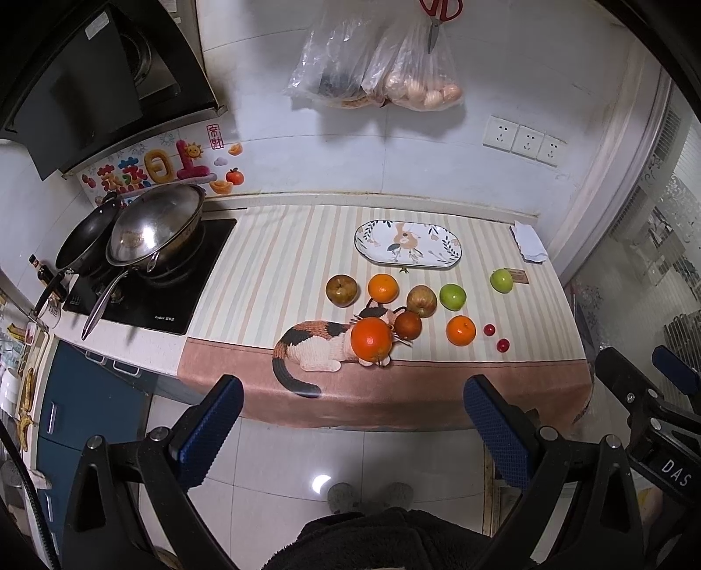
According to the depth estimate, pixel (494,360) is 497 mm from the camera.
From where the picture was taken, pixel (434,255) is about 655 mm away.
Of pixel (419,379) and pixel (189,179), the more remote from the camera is pixel (189,179).
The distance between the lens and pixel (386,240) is 683 mm.
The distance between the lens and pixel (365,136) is 595 mm.
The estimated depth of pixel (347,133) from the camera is 592 mm.
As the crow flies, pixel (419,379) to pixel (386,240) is 368 mm.
